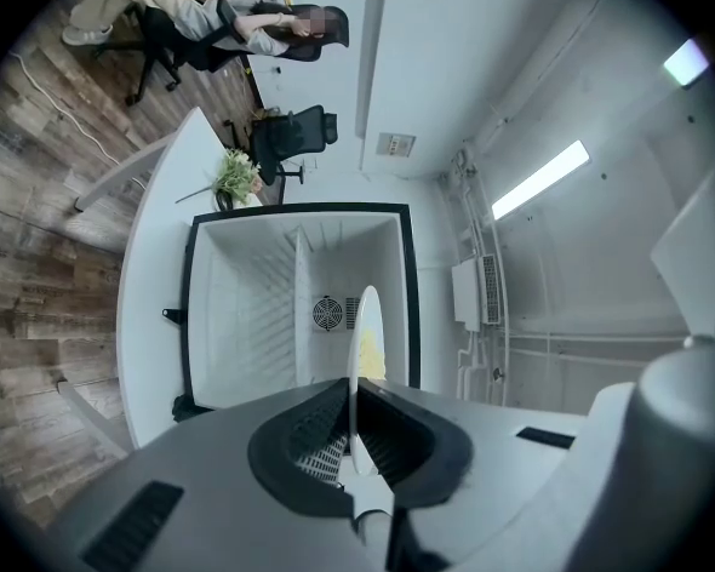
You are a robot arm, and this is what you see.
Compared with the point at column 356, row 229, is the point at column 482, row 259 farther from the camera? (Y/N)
Y
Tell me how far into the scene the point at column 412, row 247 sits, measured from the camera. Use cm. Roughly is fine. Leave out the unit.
33
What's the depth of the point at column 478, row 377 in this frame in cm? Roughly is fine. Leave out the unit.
228
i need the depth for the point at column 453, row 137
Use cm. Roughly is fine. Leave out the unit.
210
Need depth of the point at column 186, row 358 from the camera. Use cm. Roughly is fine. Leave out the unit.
25
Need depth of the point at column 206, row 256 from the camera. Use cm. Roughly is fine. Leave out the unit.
32
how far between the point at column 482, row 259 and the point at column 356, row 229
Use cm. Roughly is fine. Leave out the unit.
235
